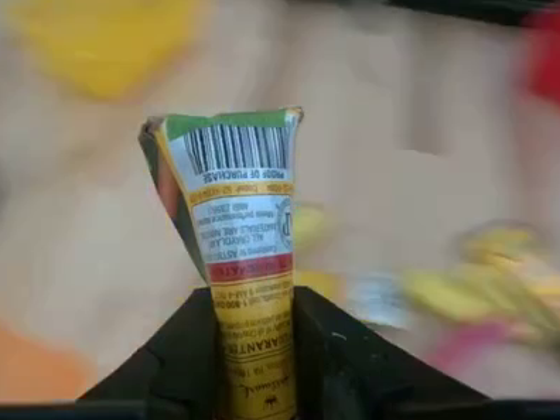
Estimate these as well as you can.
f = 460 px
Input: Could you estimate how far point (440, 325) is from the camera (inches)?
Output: Looks like 12.1 in.
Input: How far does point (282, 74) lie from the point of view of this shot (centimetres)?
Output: 43.5 cm from the camera.
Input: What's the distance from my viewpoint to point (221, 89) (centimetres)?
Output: Estimated at 41.3 cm.
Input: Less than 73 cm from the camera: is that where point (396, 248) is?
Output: Yes.
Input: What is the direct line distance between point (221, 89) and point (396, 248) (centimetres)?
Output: About 20.5 cm apart.
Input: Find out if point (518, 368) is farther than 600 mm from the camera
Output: No.
